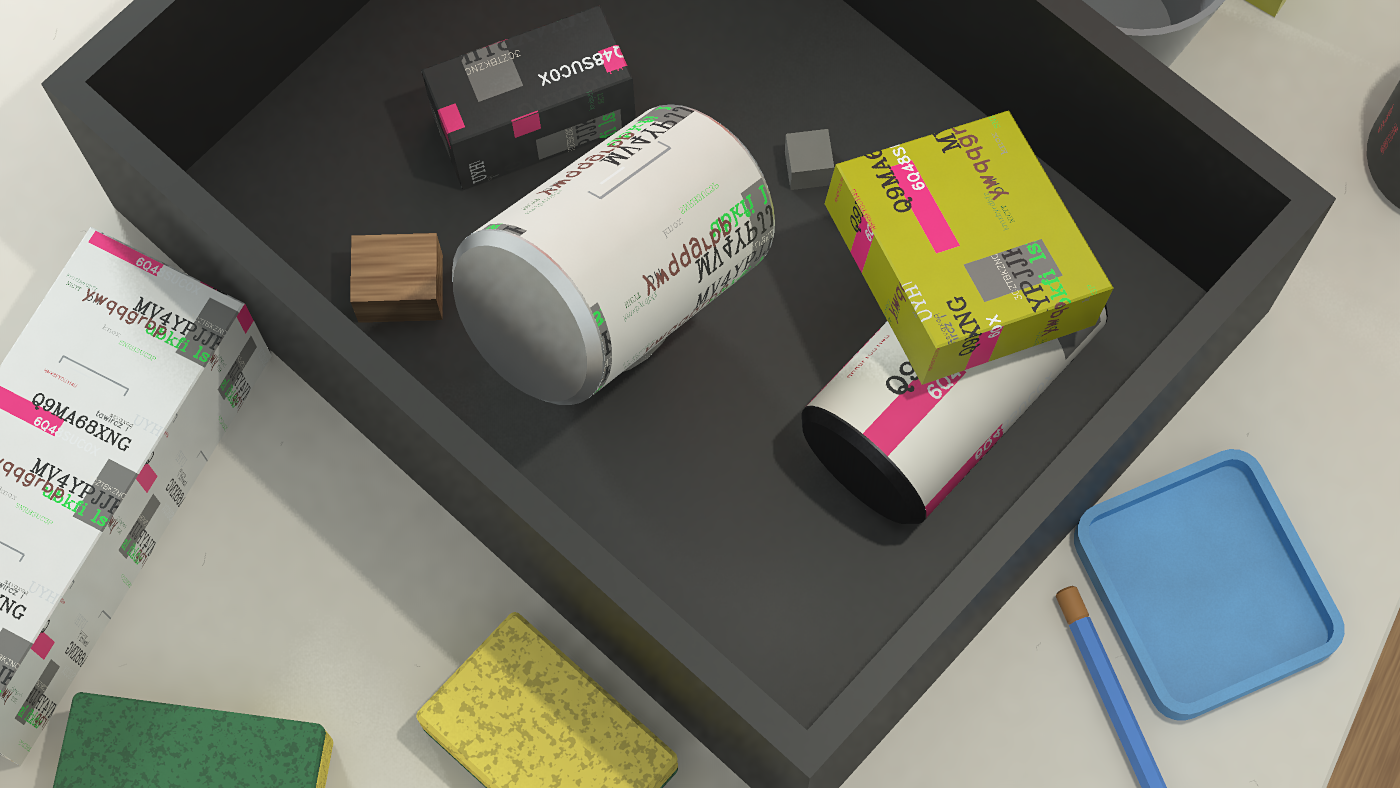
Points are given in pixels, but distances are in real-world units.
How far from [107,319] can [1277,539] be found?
1.588 ft

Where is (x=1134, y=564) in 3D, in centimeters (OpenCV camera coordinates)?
(17.8, 7.0, 99.3)

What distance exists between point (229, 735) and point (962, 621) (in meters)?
0.291

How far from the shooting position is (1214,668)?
979 millimetres

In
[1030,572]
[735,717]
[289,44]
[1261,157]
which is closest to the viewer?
[735,717]

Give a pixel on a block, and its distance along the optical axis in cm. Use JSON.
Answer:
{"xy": [809, 159], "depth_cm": 103.4}

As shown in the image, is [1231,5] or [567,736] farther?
[1231,5]

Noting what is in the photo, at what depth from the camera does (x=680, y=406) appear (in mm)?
1017

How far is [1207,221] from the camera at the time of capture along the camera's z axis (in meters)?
0.983

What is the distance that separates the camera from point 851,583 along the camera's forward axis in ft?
3.254

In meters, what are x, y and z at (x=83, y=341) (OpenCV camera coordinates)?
(-0.246, -0.021, 0.964)

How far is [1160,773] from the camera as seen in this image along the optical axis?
3.160 feet

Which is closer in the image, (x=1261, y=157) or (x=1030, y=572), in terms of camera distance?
(x=1261, y=157)

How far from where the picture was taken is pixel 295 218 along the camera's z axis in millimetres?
1047

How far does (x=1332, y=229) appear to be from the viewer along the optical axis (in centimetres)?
104.5

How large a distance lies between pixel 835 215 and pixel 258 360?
0.827 feet

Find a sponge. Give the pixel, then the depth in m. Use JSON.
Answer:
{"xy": [540, 720], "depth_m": 0.951}

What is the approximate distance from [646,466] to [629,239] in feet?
0.516

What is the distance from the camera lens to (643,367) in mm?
1023
